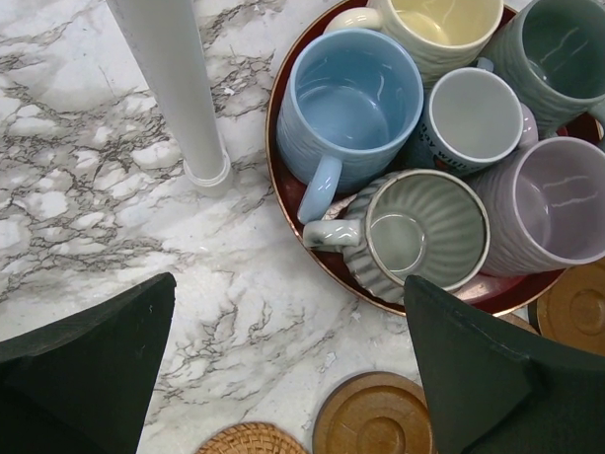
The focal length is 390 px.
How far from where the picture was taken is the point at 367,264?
25.9cm

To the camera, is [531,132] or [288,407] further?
[288,407]

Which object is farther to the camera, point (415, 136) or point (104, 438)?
point (415, 136)

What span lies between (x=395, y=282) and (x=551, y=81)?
0.786 feet

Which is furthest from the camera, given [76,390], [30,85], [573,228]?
[30,85]

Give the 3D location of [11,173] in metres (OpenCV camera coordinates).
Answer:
(-0.234, -0.043, 0.311)

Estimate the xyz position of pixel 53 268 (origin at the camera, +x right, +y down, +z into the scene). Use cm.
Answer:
(-19.6, 3.3, 30.3)

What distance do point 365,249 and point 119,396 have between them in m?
0.180

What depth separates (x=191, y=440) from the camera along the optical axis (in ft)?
0.964

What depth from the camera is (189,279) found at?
0.313 m

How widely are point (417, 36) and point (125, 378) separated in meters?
0.271

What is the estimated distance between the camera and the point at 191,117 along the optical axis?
0.178m

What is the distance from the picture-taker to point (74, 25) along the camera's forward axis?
33.7 cm

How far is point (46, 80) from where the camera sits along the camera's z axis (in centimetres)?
32.6

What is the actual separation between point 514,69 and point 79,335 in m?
0.316

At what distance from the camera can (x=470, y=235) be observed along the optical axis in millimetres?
277

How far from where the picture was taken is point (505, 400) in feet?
0.241

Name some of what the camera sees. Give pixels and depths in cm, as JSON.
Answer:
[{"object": "red tray", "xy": [510, 292], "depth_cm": 32.9}]
